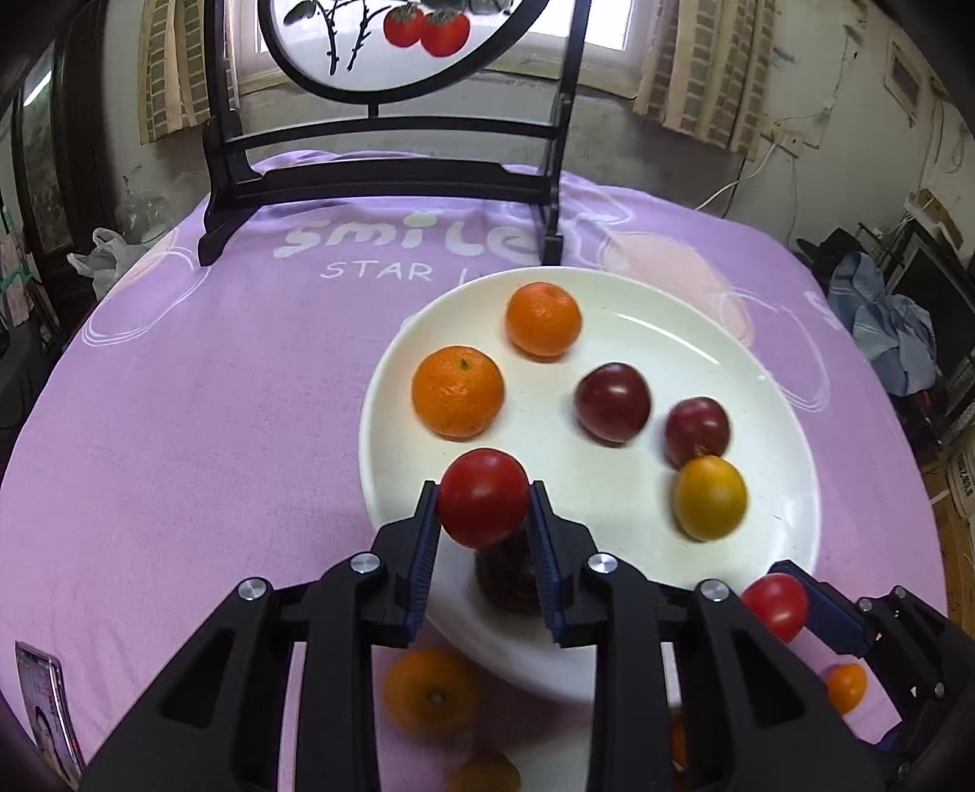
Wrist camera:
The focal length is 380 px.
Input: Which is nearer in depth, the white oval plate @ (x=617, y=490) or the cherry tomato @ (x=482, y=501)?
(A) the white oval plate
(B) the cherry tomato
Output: B
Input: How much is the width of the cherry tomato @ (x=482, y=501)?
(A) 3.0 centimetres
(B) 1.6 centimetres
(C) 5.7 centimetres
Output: A
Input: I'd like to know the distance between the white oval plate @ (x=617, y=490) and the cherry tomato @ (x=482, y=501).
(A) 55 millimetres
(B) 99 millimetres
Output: B
